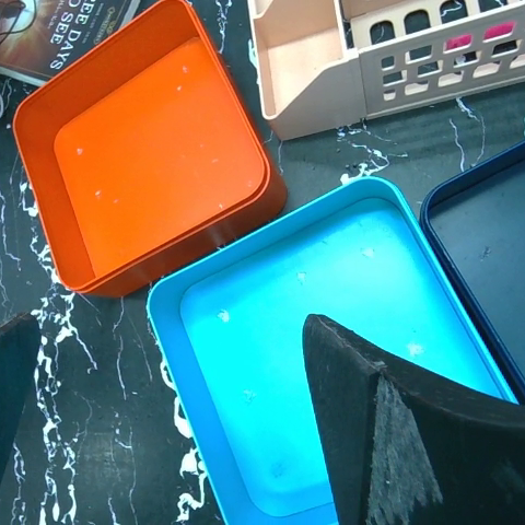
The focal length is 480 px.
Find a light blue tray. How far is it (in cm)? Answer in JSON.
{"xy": [340, 263], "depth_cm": 34.3}
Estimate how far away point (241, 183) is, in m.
0.381
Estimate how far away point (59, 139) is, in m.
0.463
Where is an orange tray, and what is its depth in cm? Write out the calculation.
Pixel: (158, 185)
Endpoints: (37, 202), (238, 99)
Size in the image = sqrt((238 - 37)^2 + (202 - 99)^2) = 226 px
Physical size ≈ 19.0 cm
Depth = focal length * physical size / size in the image = 480 * 19.0 / 226 = 40.4 cm
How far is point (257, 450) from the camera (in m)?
0.348
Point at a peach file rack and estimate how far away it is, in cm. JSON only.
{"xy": [331, 84], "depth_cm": 29.7}
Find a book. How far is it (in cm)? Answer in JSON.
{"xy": [42, 32], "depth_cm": 48.0}
